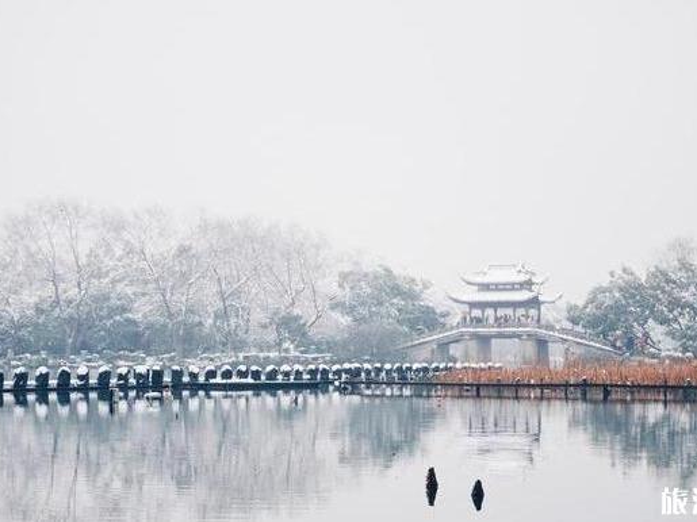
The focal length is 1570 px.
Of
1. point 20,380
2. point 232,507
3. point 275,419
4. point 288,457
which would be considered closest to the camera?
point 232,507

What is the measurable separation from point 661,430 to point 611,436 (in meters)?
2.17

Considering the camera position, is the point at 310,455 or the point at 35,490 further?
the point at 310,455

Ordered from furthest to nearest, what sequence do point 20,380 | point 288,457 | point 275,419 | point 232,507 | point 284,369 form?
point 284,369, point 20,380, point 275,419, point 288,457, point 232,507

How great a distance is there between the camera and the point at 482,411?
181ft

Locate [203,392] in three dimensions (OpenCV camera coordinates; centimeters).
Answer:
(-624, 568, 6746)

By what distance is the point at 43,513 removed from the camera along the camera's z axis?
29455mm

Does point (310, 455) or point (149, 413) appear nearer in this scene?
point (310, 455)

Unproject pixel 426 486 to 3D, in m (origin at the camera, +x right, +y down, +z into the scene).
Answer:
(1.60, 4.60, 31.93)

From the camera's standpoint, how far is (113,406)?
56088mm

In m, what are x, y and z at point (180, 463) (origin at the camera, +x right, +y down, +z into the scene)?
(-3.99, 4.81, 37.23)

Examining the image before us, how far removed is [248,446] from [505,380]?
91.5 feet

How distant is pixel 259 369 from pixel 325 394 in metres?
5.80

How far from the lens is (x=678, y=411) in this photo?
54.1m

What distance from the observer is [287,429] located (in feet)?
156

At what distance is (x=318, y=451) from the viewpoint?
40.9 meters

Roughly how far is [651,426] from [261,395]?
23097 millimetres

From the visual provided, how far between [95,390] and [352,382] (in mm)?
13213

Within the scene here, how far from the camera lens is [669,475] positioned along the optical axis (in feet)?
117

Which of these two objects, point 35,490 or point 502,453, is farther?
point 502,453

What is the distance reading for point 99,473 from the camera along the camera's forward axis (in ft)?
114

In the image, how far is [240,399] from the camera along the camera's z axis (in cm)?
6286

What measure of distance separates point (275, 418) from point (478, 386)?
14.6 metres
